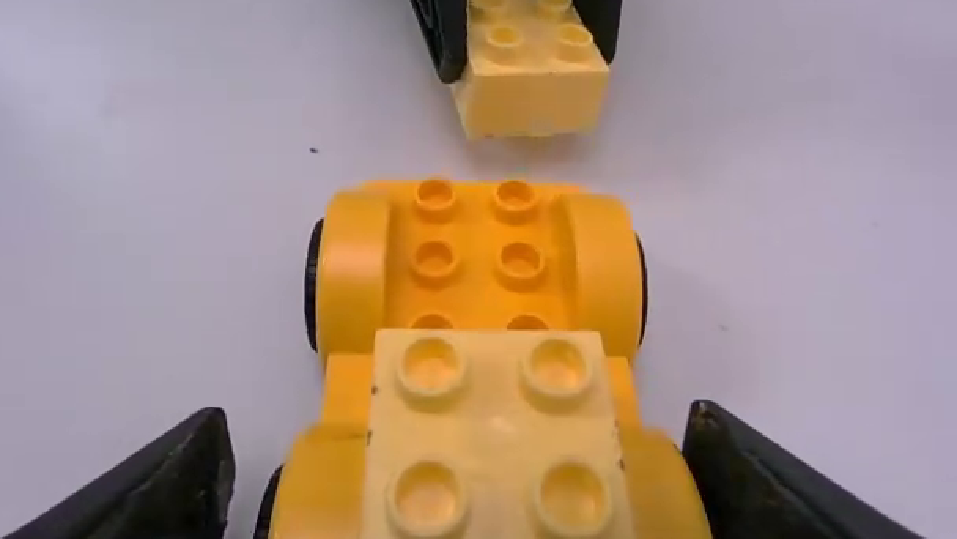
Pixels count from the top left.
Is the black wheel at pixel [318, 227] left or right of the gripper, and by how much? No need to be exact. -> 3 centimetres to the left.
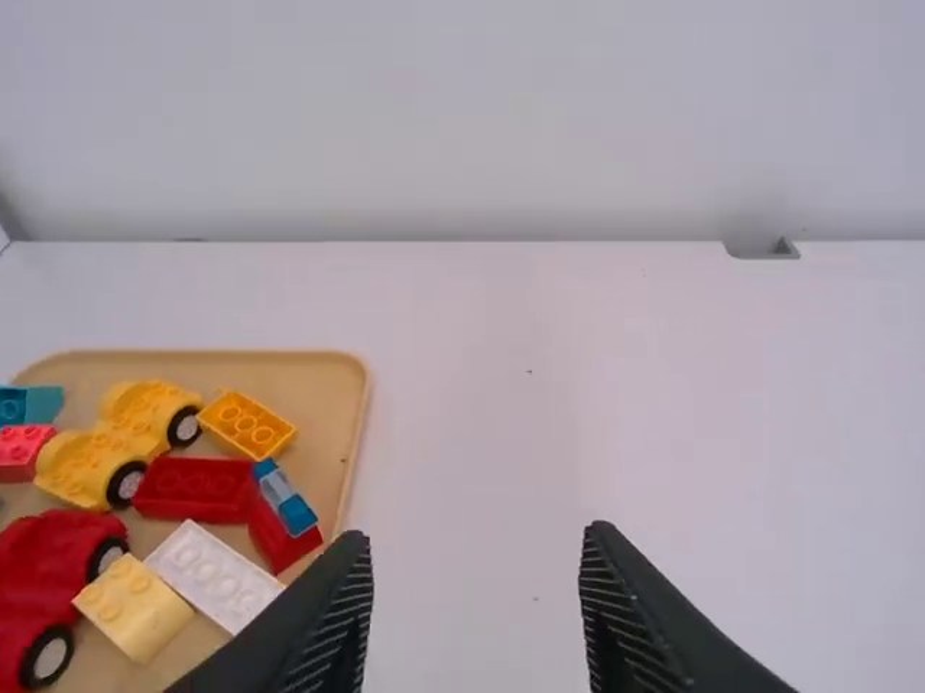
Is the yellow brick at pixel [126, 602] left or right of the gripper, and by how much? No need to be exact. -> 17 centimetres to the left.
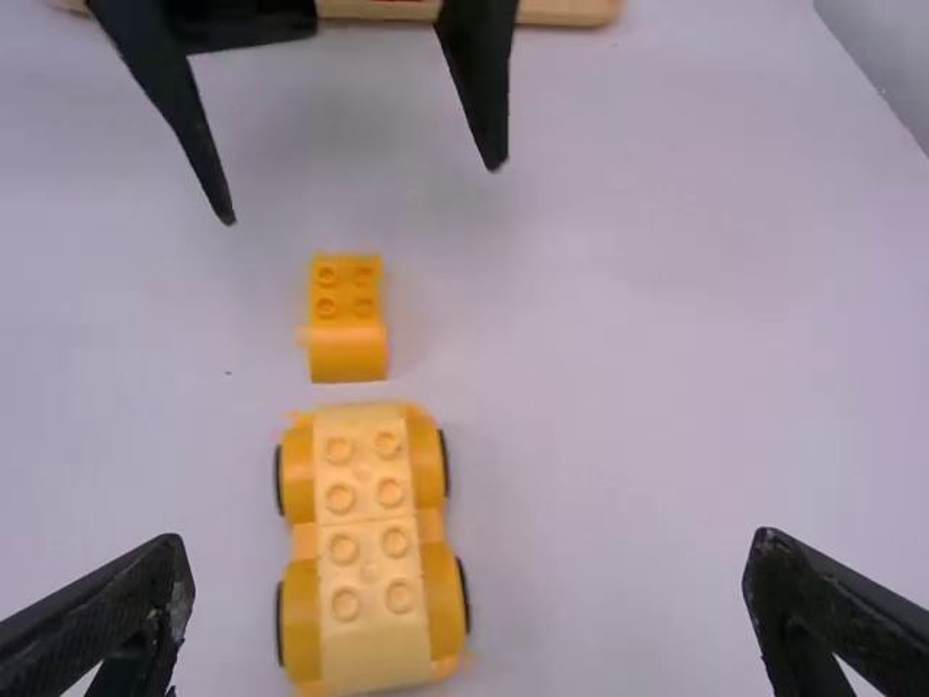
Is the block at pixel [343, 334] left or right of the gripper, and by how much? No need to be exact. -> 5 centimetres to the left.
